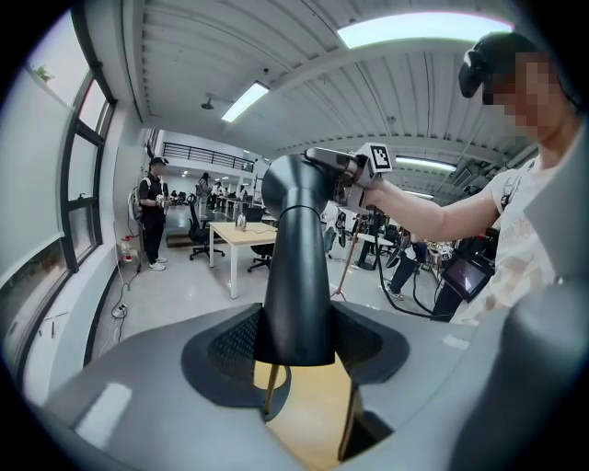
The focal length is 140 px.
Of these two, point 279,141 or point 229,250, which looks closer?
point 229,250

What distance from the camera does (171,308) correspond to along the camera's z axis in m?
1.132

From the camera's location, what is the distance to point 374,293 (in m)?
2.176

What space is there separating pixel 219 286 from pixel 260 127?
336.0cm

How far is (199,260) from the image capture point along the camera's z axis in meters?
2.224

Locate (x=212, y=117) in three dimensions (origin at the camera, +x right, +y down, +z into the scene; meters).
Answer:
(-1.700, -2.551, 2.177)

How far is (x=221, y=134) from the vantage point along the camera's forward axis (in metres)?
2.863

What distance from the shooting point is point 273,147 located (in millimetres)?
3911

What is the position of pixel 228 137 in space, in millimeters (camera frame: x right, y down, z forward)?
(-1696, -2668, 3086)

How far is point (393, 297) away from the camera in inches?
85.65

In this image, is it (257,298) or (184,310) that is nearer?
(184,310)

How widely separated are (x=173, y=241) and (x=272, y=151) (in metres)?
3.824

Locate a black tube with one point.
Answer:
(296, 276)

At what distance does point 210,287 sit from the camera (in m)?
1.660

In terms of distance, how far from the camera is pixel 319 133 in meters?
2.680

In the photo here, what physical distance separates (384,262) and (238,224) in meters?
4.222

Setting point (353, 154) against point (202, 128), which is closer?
point (353, 154)

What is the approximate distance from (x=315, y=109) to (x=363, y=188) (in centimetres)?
257.4
